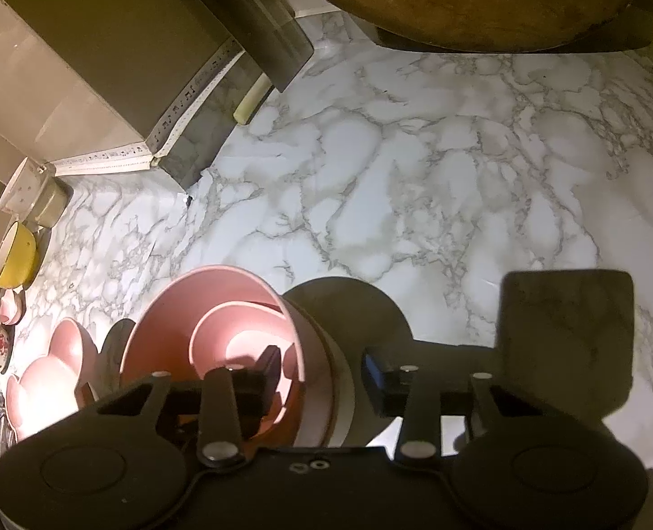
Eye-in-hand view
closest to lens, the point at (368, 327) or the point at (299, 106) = The point at (368, 327).
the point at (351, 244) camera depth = 24.2 cm.
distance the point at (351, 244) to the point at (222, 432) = 19.3 cm.
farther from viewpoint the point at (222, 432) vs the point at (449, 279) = The point at (449, 279).
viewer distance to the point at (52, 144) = 36.9 cm.
